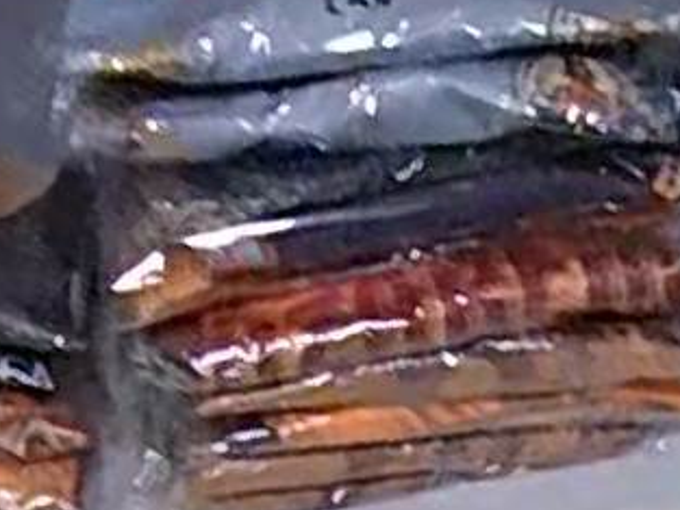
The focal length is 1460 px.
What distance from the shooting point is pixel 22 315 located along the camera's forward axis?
606 mm

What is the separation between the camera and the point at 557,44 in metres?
0.52

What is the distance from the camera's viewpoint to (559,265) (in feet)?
1.82

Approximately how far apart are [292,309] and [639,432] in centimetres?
17.8

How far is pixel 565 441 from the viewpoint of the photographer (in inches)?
24.63

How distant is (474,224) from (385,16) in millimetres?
87

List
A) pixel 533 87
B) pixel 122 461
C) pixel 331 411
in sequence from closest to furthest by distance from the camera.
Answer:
pixel 533 87 < pixel 331 411 < pixel 122 461

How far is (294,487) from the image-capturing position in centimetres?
59.8

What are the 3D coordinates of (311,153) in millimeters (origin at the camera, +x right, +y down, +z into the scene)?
(-10, -36, 522)

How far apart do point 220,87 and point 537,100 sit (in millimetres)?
111

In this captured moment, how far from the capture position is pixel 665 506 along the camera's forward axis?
635 mm

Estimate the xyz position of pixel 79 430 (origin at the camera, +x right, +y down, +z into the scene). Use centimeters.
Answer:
(-10.9, 7.4, 61.7)

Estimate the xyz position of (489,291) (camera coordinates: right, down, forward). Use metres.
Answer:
(0.057, 0.014, 0.552)

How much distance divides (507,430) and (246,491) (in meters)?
0.11

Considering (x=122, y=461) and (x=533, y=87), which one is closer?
(x=533, y=87)

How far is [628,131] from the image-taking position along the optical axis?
50.7 cm

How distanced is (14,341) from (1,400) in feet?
0.09

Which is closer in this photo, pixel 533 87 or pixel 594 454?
pixel 533 87

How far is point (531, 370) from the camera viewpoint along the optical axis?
0.57m

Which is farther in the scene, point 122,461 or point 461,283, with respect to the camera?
point 122,461

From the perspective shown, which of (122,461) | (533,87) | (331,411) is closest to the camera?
(533,87)

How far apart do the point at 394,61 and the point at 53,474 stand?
0.774 feet

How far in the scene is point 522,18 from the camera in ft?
1.69
